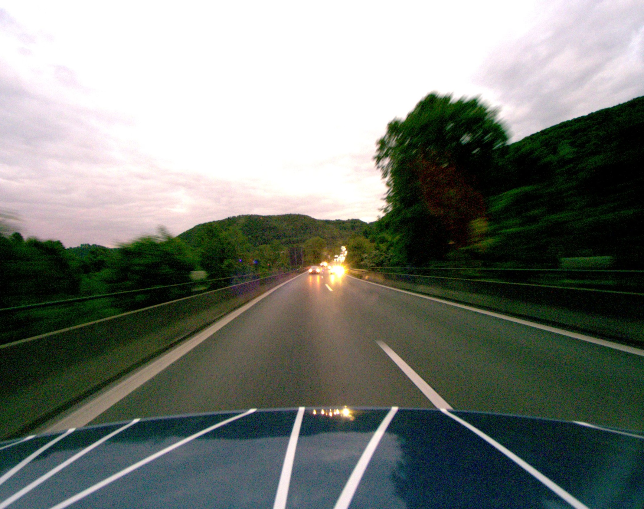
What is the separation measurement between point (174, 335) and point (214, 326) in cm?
209

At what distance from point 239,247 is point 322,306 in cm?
5637

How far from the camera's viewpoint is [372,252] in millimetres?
47594

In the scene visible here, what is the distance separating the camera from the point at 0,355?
710cm

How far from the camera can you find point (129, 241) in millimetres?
16702

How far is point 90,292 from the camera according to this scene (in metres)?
39.3

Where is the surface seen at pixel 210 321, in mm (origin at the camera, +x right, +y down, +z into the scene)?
(-3180, 1916, 7522)

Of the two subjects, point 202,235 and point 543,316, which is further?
point 202,235

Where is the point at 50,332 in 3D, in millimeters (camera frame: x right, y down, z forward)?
(-10439, 2968, 9661)

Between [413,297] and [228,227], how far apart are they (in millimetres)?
55766

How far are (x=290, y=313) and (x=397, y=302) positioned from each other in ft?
15.6

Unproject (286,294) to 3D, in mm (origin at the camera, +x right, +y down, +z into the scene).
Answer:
(-2126, 2355, 15750)

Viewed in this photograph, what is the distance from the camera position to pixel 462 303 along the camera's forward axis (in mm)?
10104

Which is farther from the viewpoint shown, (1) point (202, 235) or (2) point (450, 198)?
(1) point (202, 235)

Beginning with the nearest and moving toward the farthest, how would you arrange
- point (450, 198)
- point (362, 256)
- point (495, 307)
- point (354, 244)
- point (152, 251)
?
point (495, 307) < point (152, 251) < point (450, 198) < point (362, 256) < point (354, 244)

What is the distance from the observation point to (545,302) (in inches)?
271

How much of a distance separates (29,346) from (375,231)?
98.8ft

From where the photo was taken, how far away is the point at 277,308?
35.6 ft

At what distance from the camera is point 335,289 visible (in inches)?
728

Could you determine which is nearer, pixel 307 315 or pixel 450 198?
pixel 307 315

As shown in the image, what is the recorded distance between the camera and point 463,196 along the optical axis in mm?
23972

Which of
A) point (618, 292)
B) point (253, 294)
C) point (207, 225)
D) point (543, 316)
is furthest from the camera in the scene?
point (207, 225)

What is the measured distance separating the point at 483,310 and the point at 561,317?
101 inches
